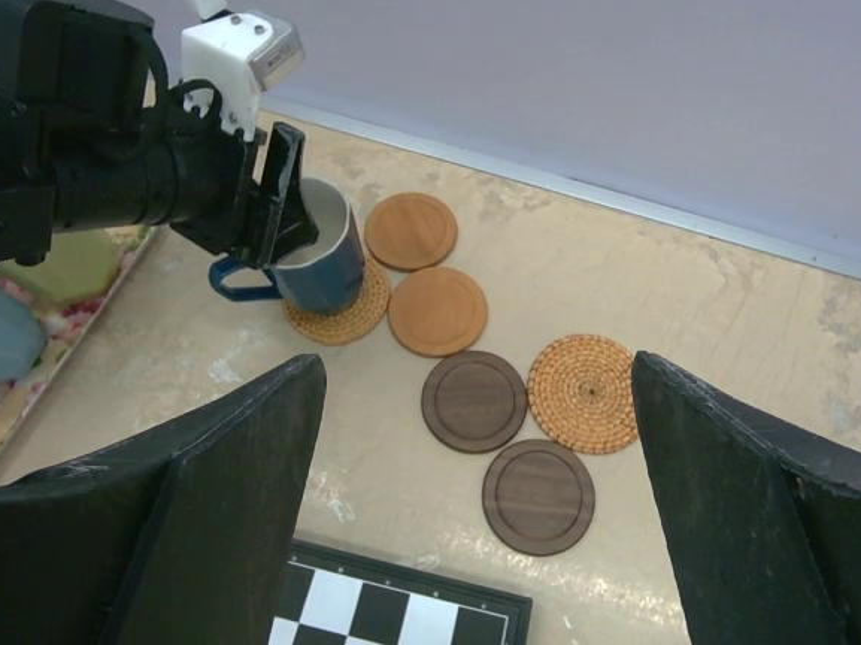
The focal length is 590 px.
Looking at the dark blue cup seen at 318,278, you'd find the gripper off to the right in this shot.
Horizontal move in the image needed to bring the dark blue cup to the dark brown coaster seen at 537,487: right.
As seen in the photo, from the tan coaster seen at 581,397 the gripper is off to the left.
